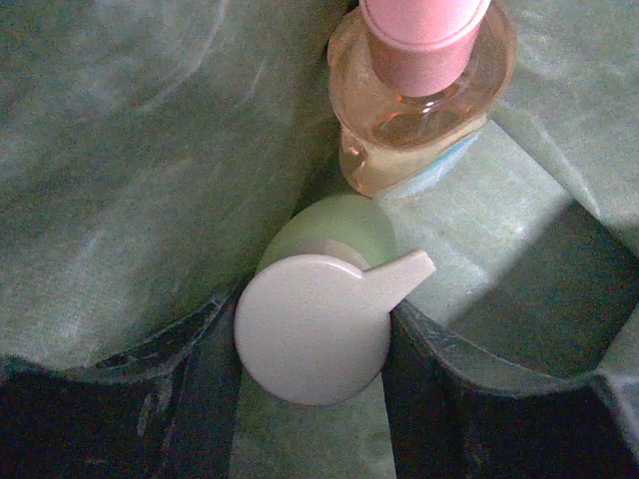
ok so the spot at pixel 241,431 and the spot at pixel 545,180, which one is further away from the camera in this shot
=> Between the spot at pixel 545,180 and the spot at pixel 241,431, the one that lies farther from the camera is the spot at pixel 241,431.
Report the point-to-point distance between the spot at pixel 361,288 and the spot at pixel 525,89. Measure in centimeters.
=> A string stretched from the spot at pixel 361,288 to the spot at pixel 525,89 would measure 17.2 centimeters.
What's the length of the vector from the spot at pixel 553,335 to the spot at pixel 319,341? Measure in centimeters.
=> The spot at pixel 553,335 and the spot at pixel 319,341 sit about 22.0 centimeters from each other.
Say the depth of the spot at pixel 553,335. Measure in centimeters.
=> Along the camera's viewing axis, the spot at pixel 553,335 is 26.3 centimeters out.
